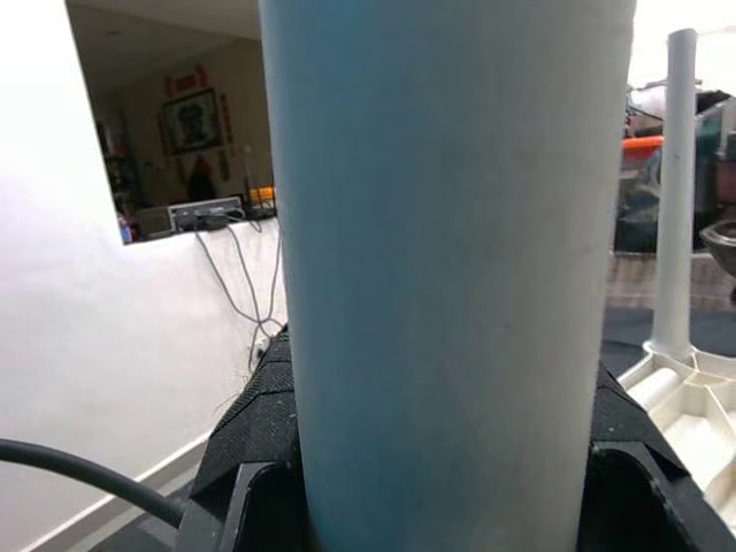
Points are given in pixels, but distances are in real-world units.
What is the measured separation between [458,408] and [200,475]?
1.39 inches

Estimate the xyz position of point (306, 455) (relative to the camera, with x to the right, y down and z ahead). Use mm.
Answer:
(-8, 24, 61)

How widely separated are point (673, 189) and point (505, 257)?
0.43m

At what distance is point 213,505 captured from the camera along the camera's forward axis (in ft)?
0.19

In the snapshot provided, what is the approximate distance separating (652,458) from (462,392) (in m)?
0.03

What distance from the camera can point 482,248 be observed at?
0.158ft

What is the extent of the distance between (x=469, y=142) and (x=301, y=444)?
4.3 cm

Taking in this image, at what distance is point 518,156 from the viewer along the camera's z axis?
0.05 meters

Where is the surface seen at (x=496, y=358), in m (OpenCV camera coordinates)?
(0.014, 0.010, 0.051)

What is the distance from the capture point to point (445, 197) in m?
0.05

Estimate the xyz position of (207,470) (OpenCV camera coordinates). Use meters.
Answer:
(-0.021, 0.026, 0.061)

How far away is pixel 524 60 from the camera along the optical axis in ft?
0.14

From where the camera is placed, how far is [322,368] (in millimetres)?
55

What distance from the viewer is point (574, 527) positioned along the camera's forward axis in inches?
2.45

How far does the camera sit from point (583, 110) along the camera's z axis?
1.86 inches

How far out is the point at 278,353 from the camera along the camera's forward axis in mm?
81

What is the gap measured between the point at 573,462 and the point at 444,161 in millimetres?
41
